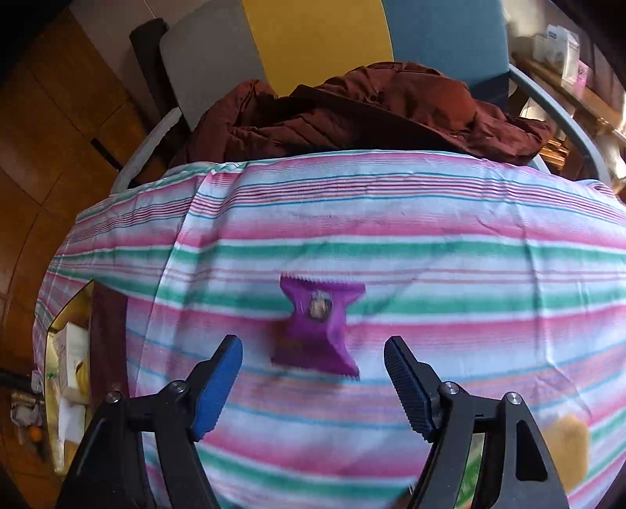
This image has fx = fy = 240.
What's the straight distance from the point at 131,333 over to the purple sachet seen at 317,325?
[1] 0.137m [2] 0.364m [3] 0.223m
3
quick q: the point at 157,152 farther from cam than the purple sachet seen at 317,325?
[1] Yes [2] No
1
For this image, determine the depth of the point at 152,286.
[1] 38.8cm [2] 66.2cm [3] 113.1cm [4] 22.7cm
4
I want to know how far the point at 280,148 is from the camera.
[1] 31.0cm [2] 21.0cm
1
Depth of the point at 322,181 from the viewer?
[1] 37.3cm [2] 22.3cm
2
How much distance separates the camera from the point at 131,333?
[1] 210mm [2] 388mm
1
